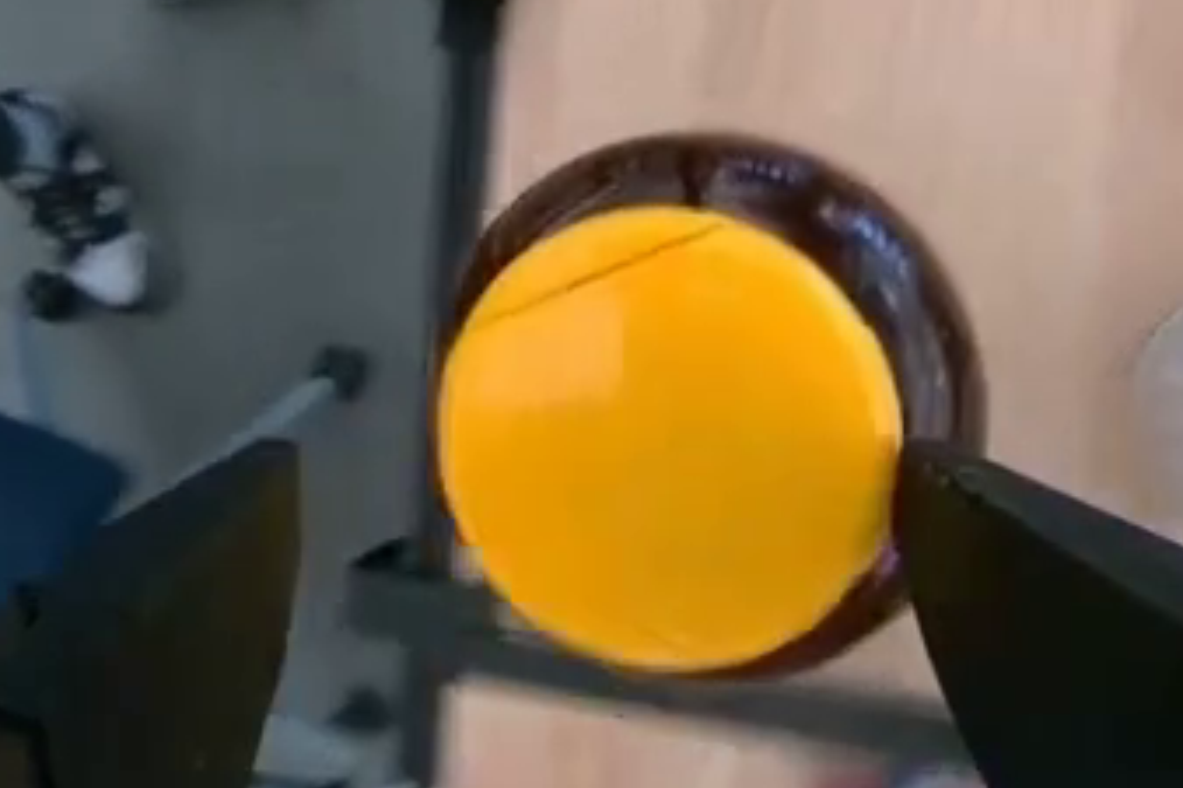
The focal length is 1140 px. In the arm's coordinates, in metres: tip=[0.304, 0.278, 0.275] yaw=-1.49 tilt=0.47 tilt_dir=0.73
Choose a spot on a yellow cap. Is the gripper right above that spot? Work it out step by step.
Yellow cap: at (670, 401)
Spot straight below the gripper: (618, 476)
Offset right in the picture ≈ 0.006 m
Offset up in the picture ≈ 0.008 m
Picture right, in the arm's axes = (cos(yaw), sin(yaw)) = (cos(-1.49), sin(-1.49)) = (0.081, -0.997)
Picture up, in the arm's axes = (-sin(yaw), cos(yaw)) = (0.997, 0.081)
Move = offset right · picture right + offset up · picture up = 0.006 · (0.081, -0.997) + 0.008 · (0.997, 0.081) = (0.008, -0.005) m
New position = tip + move = (0.304, 0.278) + (0.008, -0.005) = (0.312, 0.273) m
Distance to move = √(0.008² + (-0.005)²) = 0.009 m
Lined up (within 0.02 m)? 0.009 < 0.02, so yes
